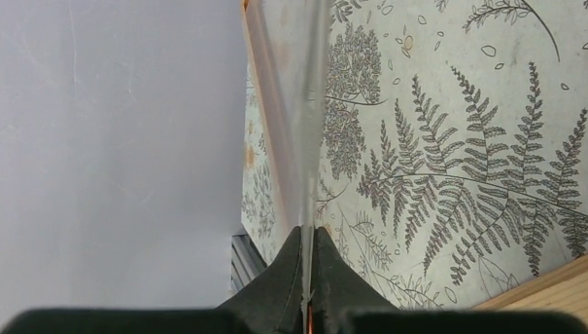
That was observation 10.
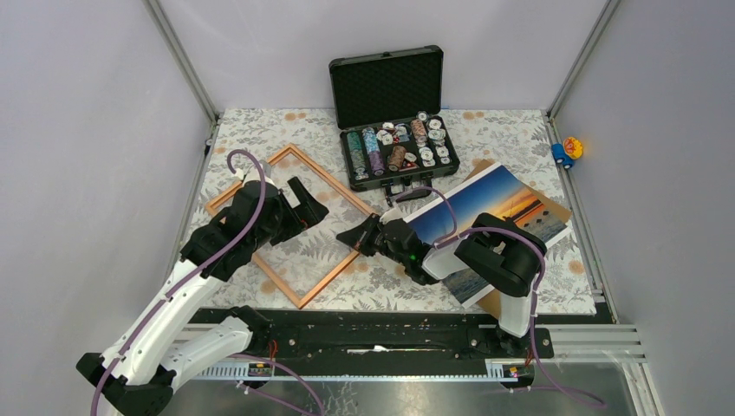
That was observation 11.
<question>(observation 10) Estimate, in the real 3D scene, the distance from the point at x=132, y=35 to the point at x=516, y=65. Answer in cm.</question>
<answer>52.0 centimeters.</answer>
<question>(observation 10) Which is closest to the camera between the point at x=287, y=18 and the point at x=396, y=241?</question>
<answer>The point at x=396, y=241.</answer>
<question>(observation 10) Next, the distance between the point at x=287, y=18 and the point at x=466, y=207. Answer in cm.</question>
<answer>29.0 centimeters.</answer>
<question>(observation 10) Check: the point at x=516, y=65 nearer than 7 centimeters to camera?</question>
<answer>No.</answer>
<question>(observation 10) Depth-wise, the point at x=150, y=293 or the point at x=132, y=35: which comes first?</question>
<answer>The point at x=132, y=35.</answer>
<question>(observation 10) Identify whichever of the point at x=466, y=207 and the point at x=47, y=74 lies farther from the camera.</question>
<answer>The point at x=47, y=74.</answer>
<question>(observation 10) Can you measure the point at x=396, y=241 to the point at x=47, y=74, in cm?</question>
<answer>50.7 centimeters.</answer>
